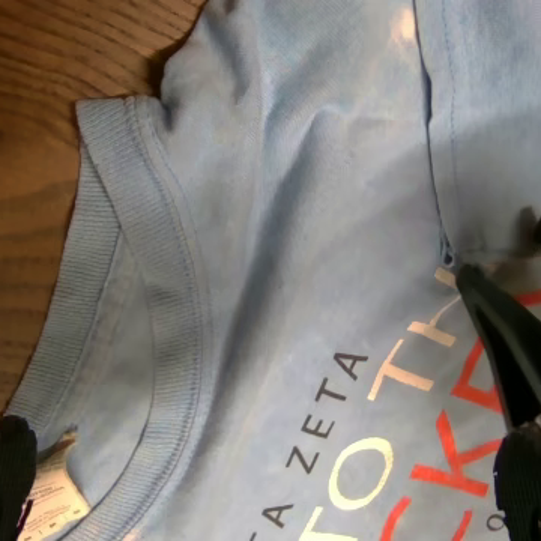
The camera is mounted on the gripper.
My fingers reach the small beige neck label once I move 7.4 centimeters left, 8.1 centimeters down and 4.9 centimeters forward.
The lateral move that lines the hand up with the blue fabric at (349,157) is 3.0 centimeters right.
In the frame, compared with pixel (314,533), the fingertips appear higher.
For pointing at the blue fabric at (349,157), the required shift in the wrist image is up.
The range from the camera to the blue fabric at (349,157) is 18.0 centimeters.
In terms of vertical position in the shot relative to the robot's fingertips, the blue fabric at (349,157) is further up.
